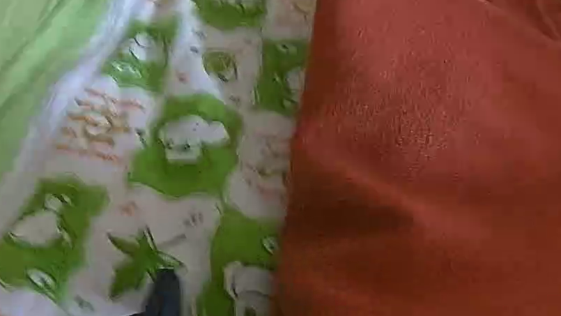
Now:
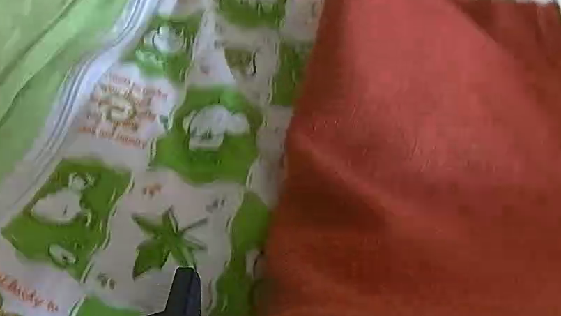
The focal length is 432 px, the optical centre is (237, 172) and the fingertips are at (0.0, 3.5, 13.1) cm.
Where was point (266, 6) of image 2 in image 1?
[246, 5]
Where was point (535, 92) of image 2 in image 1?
[544, 75]
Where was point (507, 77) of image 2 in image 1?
[515, 61]
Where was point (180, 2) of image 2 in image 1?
[158, 7]
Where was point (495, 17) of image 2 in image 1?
out of view
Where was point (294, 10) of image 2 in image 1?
[276, 7]
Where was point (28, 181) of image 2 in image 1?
[8, 204]
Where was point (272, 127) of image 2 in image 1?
[253, 133]
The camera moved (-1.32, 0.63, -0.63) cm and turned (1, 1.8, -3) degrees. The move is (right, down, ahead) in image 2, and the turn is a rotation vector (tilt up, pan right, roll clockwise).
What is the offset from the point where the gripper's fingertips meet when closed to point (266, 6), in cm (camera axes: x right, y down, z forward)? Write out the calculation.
Same point in image 1: (246, 5)
Lens distortion: small
Without the rotation = (246, 5) rotated by (-1, -1.8, 3) degrees = (241, 14)
Disparity in x = 241 - 266 = -25 px
Pixels from centre = 241 - 237 = 4 px
Depth = (focal length * move right - pixels from centre * move ahead) / disparity = (432 * (-1.32) - 4 * (-0.63)) / (-25) = (-570.24 - (-2.52)) / (-25) = -567.72 / (-25) = 22.7 cm
Right of the camera ≈ 1.6 cm
Down from the camera ≈ -9.2 cm
From the fingertips = (right, down, depth) - fingertips = (1.6, -9.2, 22.7) - (0.0, 3.5, 13.1) = (1.6, -12.7, 9.6) cm
If I closed now, would that point be between the fingertips? no
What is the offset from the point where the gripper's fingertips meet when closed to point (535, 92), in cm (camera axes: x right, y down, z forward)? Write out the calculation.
Same point in image 1: (544, 75)
Lens distortion: too large to triangulate
Depth ≈ 19.1 cm
Right of the camera ≈ 16.2 cm
Down from the camera ≈ -4.3 cm
From the fingertips = (right, down, depth) - fingertips = (16.2, -4.3, 19.1) - (0.0, 3.5, 13.1) = (16.2, -7.8, 6.0) cm
If I closed now, would that point be between the fingertips? no
